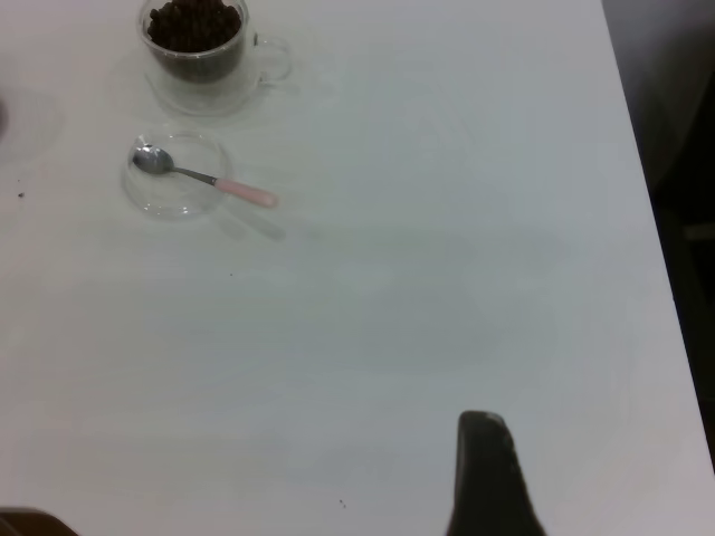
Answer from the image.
1. the camera and point (533, 53) less than 500 millimetres apart?
No
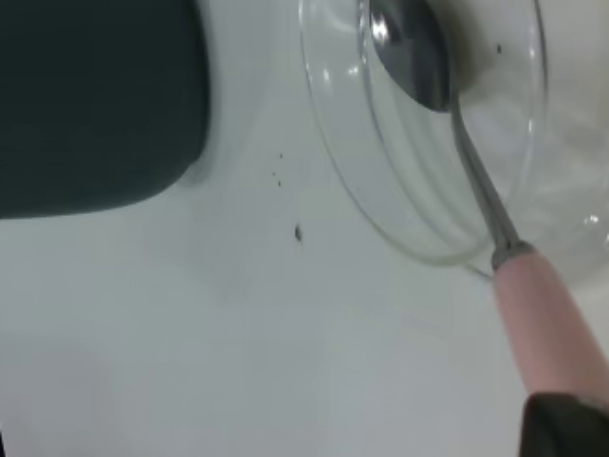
2. the camera and point (387, 251) less than 200 millimetres apart?
No
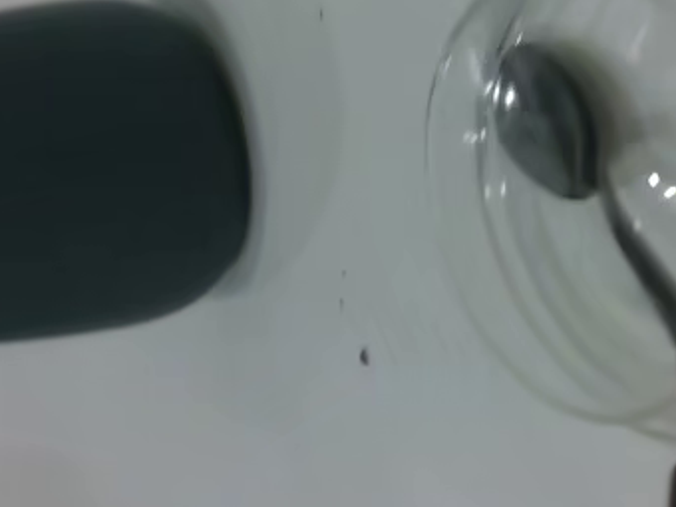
3. the camera and point (215, 400) less than 500 millimetres apart?
Yes
